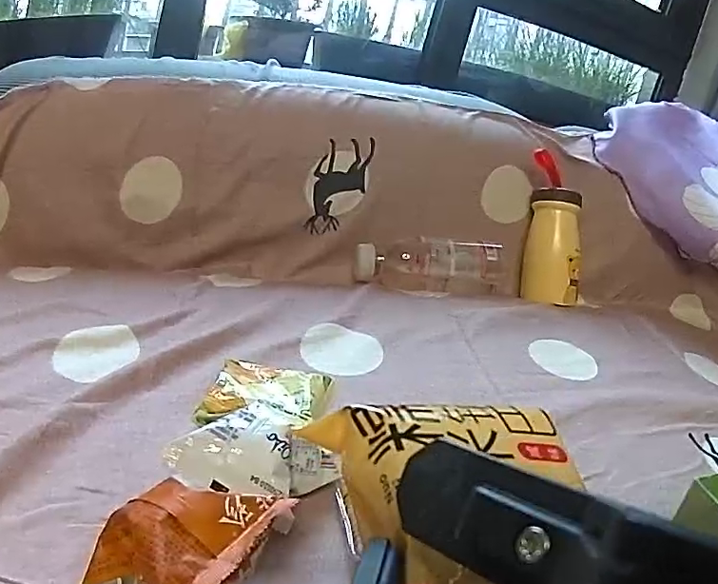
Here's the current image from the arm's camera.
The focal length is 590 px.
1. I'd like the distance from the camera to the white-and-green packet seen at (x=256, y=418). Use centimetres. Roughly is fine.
The camera is 30 cm from the white-and-green packet seen at (x=256, y=418).
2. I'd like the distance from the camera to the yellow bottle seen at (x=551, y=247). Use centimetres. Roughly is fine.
The camera is 65 cm from the yellow bottle seen at (x=551, y=247).
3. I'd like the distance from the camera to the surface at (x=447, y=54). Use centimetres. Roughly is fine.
The camera is 127 cm from the surface at (x=447, y=54).
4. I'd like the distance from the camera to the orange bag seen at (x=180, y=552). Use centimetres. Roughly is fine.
The camera is 20 cm from the orange bag seen at (x=180, y=552).
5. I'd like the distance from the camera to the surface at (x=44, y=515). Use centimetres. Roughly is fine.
The camera is 27 cm from the surface at (x=44, y=515).
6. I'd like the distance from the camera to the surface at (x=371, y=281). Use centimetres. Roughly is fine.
The camera is 62 cm from the surface at (x=371, y=281).
